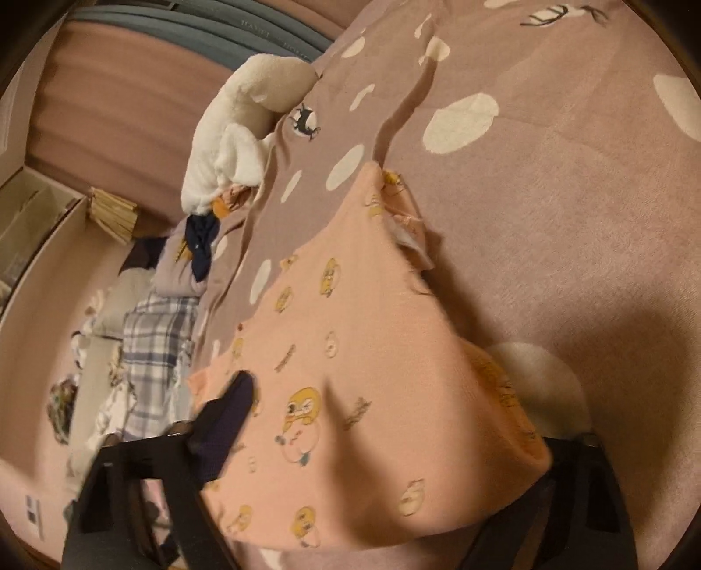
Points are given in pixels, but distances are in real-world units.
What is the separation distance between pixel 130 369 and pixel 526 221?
3.329 feet

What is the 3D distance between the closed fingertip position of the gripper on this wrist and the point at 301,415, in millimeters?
46

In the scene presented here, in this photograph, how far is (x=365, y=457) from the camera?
0.100 meters

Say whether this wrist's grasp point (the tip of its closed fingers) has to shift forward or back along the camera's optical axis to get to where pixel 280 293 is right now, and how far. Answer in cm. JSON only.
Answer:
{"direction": "forward", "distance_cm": 8.9}

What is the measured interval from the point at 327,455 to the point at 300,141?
0.556 metres

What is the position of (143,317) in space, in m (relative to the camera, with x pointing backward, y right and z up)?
(-0.794, -0.767, -0.056)

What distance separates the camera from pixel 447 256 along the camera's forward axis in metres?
0.124

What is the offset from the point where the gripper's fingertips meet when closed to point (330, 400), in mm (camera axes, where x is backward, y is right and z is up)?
(-3, -11, -14)

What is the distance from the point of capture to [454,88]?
166mm

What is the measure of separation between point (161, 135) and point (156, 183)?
0.305 metres

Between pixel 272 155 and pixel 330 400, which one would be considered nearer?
pixel 330 400

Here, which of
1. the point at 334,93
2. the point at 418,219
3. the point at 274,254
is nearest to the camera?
the point at 418,219

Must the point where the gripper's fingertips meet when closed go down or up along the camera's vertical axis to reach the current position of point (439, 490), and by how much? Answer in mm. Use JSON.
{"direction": "down", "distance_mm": 22}

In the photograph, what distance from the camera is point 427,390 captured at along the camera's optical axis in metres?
0.082

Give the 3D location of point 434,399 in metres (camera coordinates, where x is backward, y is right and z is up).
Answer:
(-0.079, 0.027, -0.031)

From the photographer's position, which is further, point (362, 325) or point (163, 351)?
point (163, 351)

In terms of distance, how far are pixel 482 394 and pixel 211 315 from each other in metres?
0.583

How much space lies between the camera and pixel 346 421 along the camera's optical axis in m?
0.117

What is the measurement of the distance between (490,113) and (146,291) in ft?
4.153

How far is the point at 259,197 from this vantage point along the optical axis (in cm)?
52.6

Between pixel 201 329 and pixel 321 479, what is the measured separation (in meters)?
0.547

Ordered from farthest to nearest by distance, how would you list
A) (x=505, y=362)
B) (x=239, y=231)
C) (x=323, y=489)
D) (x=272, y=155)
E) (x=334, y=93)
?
(x=239, y=231) → (x=272, y=155) → (x=334, y=93) → (x=323, y=489) → (x=505, y=362)

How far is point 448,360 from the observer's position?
8.1 centimetres

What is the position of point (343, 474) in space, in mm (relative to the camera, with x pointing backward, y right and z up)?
(-107, -3, -79)

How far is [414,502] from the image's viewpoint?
7.2 cm

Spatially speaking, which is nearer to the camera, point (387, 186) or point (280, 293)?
point (387, 186)

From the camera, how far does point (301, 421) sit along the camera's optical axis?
0.145 metres
